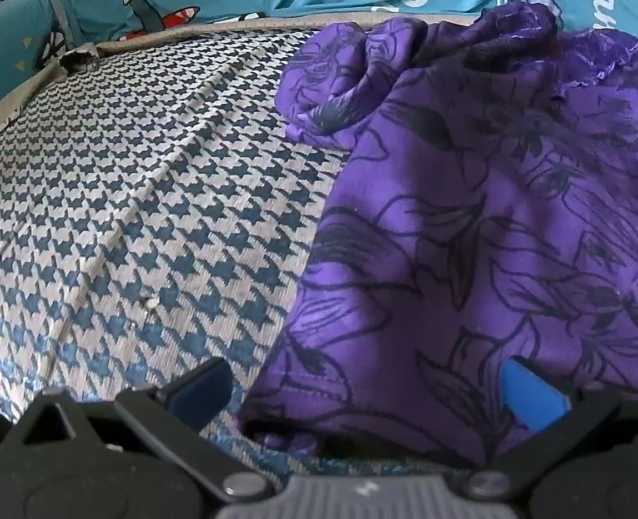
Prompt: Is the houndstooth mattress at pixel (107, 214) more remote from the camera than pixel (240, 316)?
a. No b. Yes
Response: b

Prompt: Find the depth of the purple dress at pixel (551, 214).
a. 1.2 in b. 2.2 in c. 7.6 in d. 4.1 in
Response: c

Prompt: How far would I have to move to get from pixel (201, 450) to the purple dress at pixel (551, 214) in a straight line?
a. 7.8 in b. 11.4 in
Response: a

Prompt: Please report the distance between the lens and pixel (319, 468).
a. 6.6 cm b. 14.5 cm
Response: b

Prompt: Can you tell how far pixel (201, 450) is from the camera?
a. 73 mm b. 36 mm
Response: a

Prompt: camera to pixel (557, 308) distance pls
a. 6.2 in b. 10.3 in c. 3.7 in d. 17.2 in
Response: a

